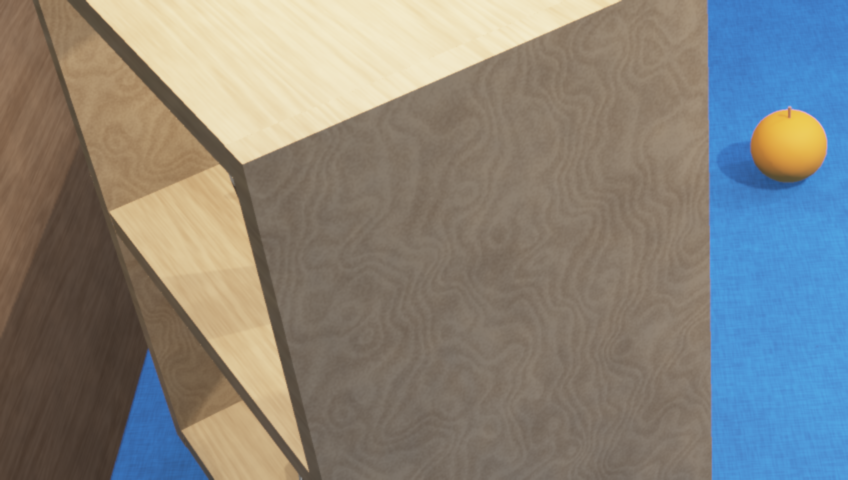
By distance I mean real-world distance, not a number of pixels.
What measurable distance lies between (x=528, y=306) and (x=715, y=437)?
33.8 cm

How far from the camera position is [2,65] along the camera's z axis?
1488mm

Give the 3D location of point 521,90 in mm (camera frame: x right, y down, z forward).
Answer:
(44, -68, 656)

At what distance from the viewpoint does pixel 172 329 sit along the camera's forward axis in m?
1.012

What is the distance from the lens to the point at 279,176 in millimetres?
608

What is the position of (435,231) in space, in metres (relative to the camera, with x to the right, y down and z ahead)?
(0.005, -0.004, 0.671)

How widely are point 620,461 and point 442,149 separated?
27.3cm

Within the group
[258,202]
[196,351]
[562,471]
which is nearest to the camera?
[258,202]

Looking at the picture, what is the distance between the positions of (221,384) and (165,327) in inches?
2.99

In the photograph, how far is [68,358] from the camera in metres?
1.613

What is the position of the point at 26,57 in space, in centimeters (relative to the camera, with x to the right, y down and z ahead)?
(-42.7, -19.6, 155.5)

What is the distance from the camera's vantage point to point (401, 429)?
0.725 m

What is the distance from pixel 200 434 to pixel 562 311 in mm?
404

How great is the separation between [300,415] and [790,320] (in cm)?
52.5

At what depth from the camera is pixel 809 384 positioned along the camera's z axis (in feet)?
3.417

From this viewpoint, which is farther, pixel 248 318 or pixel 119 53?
pixel 248 318

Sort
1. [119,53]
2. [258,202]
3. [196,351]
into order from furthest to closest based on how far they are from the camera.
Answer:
[196,351] > [119,53] > [258,202]

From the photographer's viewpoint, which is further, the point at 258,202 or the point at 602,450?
the point at 602,450

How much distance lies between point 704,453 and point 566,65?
31.7 cm

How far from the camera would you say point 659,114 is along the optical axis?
71.1 centimetres

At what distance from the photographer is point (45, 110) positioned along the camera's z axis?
159.9cm

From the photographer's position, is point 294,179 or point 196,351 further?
point 196,351

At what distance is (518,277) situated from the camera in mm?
715
